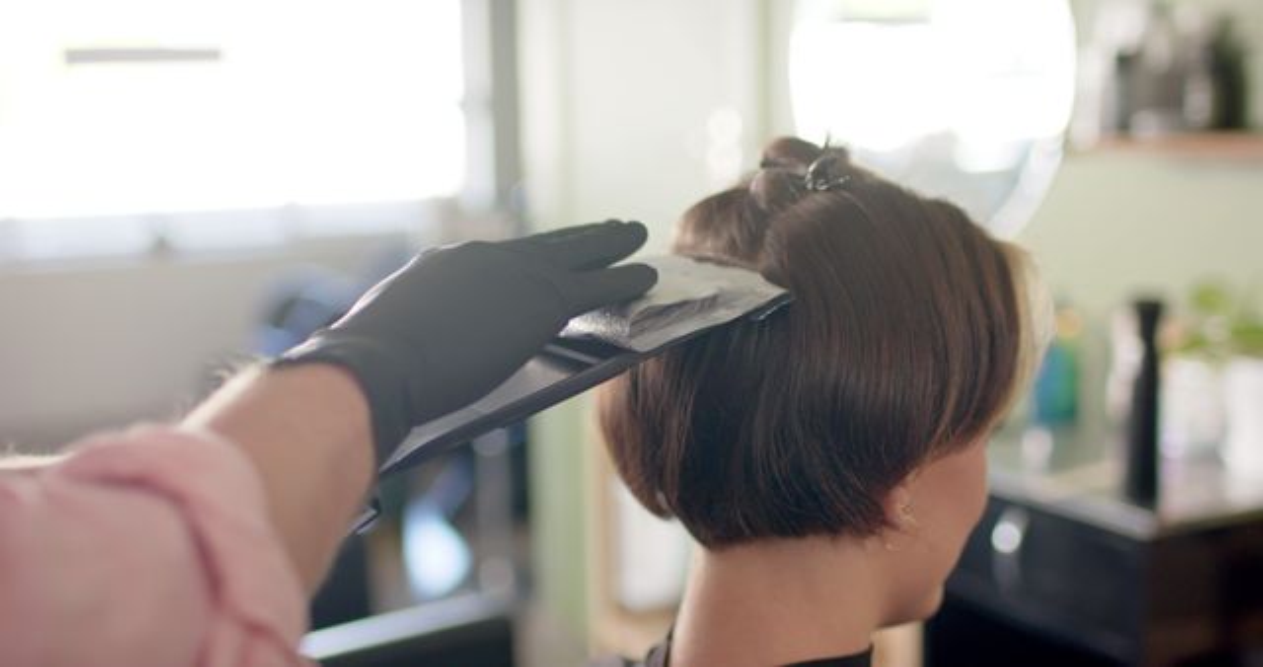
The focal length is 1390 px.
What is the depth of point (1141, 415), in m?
2.074
